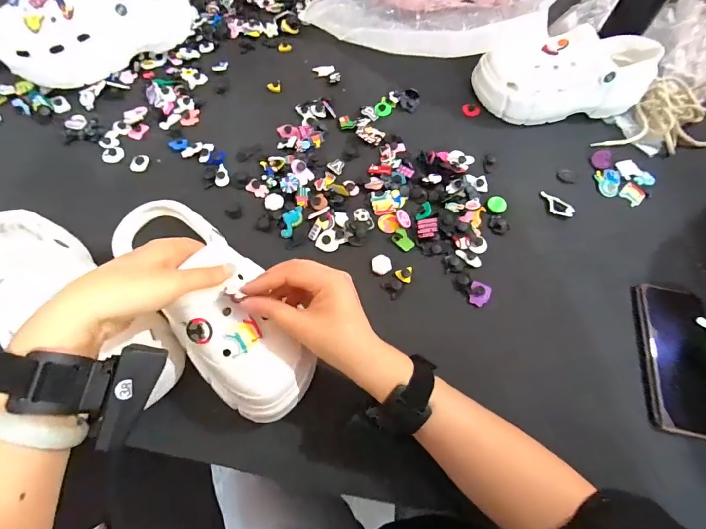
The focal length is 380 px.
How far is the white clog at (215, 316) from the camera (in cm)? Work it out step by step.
Endpoints: (143, 203), (292, 409)
Actual size ≈ 24.6 cm
Size in the image = √((292 − 143)² + (409 − 203)²) = 254 px
Distance from the camera = focal length × actual size / size in the image = 380 × 24.6 / 254 = 36.8 cm
